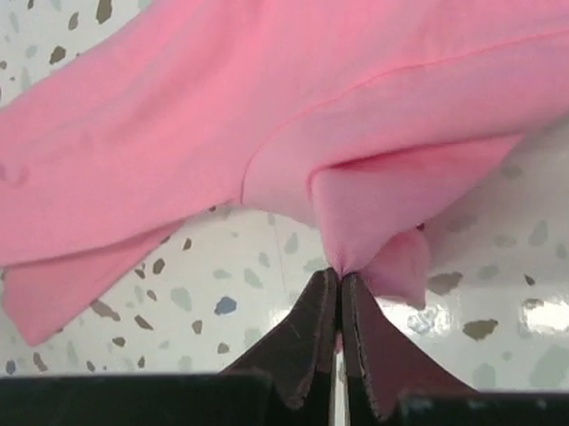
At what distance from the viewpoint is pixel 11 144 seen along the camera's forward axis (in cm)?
41.7

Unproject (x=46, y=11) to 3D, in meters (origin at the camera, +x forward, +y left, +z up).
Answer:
(0.423, 0.175, 0.149)

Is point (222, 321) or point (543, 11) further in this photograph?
point (222, 321)

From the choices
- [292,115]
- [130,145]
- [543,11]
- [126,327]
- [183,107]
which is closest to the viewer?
[543,11]

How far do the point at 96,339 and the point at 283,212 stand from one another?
22.1 centimetres

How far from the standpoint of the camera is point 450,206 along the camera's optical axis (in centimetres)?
28.3

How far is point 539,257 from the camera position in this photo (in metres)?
0.262

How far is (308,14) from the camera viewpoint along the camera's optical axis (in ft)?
0.949

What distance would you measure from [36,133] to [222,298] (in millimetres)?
181

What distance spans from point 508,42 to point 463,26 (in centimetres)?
2.2

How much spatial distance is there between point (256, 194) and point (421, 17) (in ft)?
0.413

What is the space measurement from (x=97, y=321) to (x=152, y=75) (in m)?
0.201

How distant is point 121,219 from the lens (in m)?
0.381

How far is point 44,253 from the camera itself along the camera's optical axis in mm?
418

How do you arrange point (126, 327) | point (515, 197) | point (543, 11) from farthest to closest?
point (126, 327) > point (515, 197) > point (543, 11)

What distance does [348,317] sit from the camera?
0.107m

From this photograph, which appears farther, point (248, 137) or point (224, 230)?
point (224, 230)

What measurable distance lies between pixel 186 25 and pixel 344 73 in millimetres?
111

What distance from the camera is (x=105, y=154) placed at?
0.376 metres

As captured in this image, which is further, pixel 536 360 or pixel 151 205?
pixel 151 205

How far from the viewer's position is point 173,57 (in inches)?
13.13

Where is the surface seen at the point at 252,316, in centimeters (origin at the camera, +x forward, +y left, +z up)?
(35.8, 2.0, -6.7)

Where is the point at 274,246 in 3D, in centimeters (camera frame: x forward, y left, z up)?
(34.3, 0.5, -2.1)
